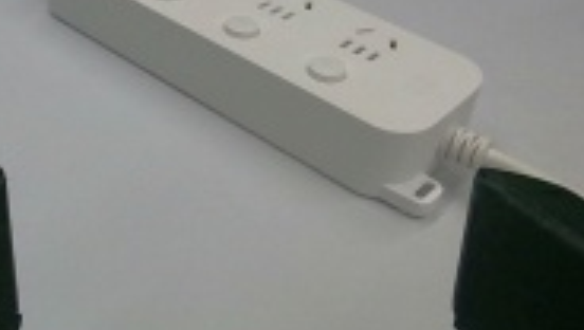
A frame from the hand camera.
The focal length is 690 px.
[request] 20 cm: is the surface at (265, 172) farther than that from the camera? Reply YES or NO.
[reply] YES
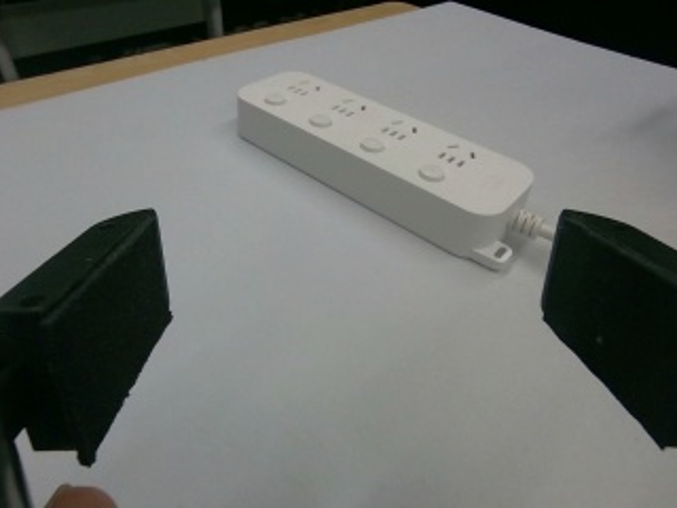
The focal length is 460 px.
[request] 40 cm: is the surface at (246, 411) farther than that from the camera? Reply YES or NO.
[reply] NO
